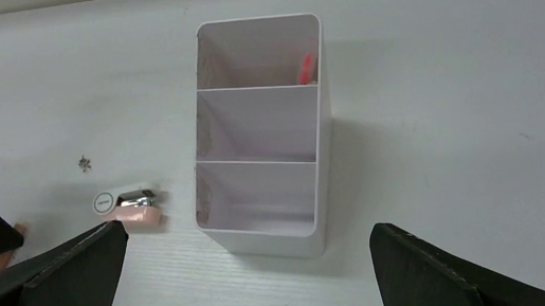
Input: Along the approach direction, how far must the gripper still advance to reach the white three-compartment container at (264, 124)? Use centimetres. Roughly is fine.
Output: 18 centimetres along the approach axis.
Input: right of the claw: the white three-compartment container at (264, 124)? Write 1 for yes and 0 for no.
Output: 1
